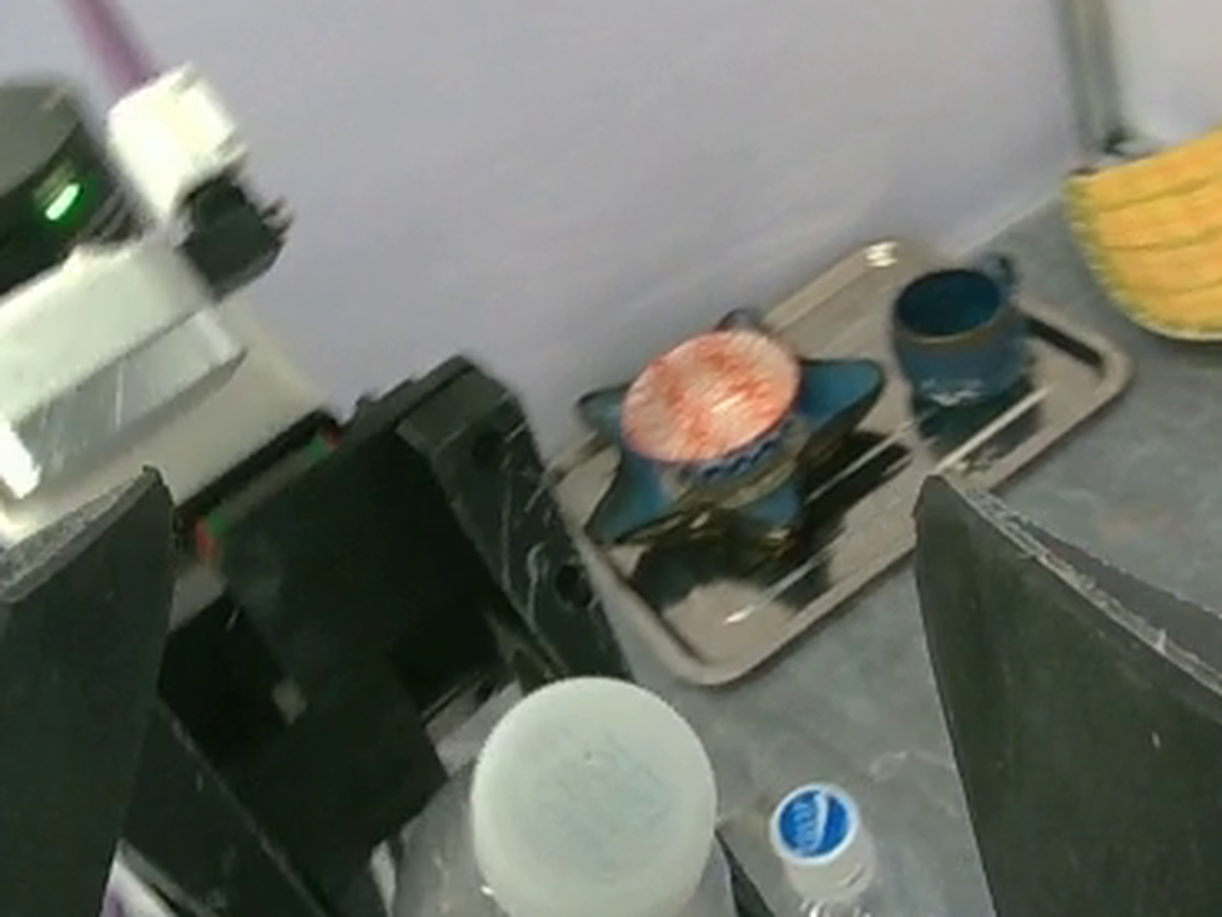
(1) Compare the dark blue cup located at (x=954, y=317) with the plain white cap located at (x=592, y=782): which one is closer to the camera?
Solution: plain white cap
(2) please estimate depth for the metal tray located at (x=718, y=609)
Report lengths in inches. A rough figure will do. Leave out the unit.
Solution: 31
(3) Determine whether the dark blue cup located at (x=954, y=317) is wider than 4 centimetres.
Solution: Yes
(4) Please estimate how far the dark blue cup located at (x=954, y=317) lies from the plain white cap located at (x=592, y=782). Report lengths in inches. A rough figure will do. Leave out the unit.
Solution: 29
